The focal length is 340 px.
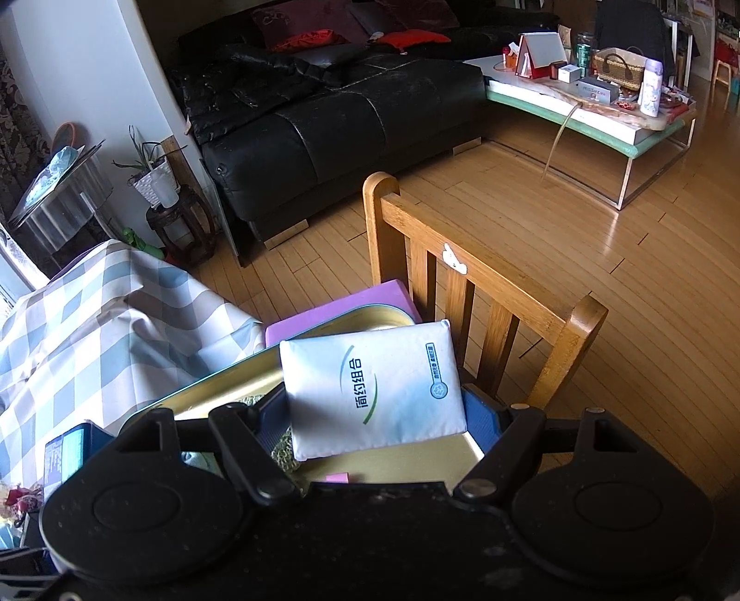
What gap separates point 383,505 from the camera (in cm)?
5.4

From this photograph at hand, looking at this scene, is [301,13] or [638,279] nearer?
[638,279]

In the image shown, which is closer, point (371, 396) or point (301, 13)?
point (371, 396)

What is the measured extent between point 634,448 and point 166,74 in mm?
1325

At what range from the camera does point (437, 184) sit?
1.125m

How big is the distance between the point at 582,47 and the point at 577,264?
2.864 ft

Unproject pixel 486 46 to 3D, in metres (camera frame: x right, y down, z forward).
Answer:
(0.640, -1.545, 1.570)

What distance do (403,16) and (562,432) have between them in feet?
8.348

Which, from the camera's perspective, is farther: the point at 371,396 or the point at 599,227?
the point at 599,227

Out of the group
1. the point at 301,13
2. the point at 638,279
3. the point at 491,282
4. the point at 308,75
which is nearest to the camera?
the point at 491,282

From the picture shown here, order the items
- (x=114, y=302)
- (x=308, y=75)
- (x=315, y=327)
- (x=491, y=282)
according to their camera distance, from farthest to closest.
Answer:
(x=308, y=75) → (x=114, y=302) → (x=315, y=327) → (x=491, y=282)

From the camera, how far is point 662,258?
747 mm

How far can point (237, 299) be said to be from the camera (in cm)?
95.7

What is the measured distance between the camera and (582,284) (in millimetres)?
757

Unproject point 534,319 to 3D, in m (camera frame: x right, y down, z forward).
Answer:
(0.100, 0.009, 0.206)

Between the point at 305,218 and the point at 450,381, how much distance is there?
1.036m

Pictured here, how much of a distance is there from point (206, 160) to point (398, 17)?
176.7 centimetres

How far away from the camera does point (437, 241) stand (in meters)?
0.261

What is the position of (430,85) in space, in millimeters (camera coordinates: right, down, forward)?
(168, -723, 967)

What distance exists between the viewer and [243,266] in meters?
1.047

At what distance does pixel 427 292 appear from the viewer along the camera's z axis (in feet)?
1.052

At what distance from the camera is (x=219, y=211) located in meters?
0.943

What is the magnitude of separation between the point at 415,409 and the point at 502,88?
4.227ft
